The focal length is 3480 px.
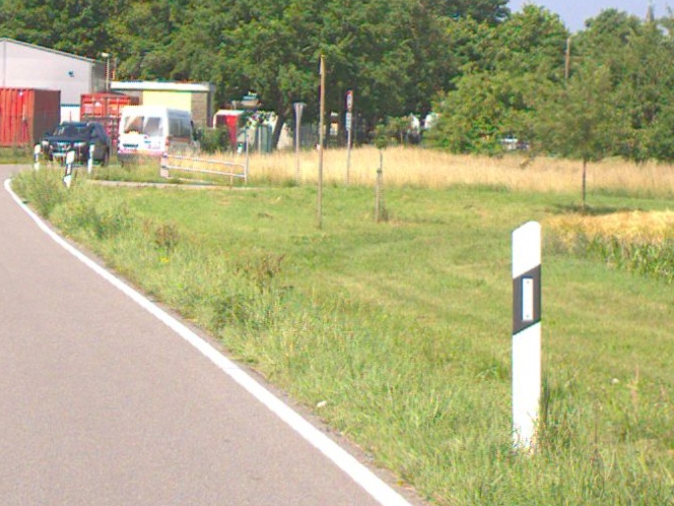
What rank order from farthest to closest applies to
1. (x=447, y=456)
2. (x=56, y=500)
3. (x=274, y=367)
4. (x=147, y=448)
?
(x=274, y=367) → (x=147, y=448) → (x=447, y=456) → (x=56, y=500)

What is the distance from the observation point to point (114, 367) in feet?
73.2

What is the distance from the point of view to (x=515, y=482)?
14241 mm

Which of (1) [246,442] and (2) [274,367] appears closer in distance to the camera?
(1) [246,442]

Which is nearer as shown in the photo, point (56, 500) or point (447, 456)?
point (56, 500)

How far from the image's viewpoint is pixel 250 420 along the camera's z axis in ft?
61.4

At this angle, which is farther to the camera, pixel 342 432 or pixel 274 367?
pixel 274 367

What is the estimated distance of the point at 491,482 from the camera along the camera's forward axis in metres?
14.3

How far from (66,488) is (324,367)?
6.37m

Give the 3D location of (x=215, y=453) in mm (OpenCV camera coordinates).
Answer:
(-580, 954, 16644)

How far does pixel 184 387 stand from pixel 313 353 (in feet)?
5.73

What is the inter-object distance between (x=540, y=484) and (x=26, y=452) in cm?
332

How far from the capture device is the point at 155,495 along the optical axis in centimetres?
1466

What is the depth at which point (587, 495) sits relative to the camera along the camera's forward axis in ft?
44.4

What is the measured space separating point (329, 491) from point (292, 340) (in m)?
8.22

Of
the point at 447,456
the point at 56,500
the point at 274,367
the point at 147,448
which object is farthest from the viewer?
the point at 274,367

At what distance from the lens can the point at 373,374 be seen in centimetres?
1976

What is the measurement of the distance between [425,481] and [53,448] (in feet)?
7.23

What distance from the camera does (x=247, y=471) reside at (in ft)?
51.8

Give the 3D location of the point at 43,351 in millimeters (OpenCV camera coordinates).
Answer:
(-2027, 671, 23954)

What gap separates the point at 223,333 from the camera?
25.8 meters

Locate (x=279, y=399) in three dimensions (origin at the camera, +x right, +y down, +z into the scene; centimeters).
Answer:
(-33, 83, 1996)

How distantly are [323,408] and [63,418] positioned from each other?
1660 millimetres
